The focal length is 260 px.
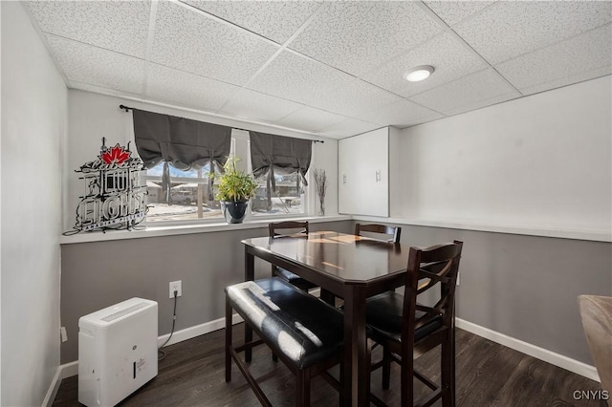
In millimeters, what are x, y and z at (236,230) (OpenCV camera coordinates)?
(-690, 271, 2539)

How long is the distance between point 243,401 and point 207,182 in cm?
196

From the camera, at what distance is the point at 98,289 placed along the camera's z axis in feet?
6.19

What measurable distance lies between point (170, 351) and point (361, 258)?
5.87ft

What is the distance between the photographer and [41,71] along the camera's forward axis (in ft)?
4.53

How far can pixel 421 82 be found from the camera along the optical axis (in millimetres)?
1934

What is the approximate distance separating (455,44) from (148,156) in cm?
247

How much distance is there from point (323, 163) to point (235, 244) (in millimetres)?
1725

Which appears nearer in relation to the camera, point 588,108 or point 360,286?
point 360,286

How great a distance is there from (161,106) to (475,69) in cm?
257

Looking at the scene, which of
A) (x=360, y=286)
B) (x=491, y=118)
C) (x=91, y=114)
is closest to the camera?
(x=360, y=286)

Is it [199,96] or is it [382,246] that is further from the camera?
[199,96]

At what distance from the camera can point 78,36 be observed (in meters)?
1.36

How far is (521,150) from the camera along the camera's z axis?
7.30 ft

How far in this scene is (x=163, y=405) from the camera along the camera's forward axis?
5.02ft

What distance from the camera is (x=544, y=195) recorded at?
2.11 metres

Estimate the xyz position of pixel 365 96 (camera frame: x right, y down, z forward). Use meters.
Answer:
(0.51, -0.92, 2.17)

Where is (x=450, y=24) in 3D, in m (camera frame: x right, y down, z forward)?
(0.73, -0.91, 1.29)

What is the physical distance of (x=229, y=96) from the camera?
218 cm

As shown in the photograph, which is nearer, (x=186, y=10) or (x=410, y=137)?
(x=186, y=10)

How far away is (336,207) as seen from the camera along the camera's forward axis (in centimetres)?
373

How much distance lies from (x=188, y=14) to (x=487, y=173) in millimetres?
2678

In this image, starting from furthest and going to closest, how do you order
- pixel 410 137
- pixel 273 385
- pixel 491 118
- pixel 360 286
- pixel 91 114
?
pixel 410 137
pixel 491 118
pixel 91 114
pixel 273 385
pixel 360 286
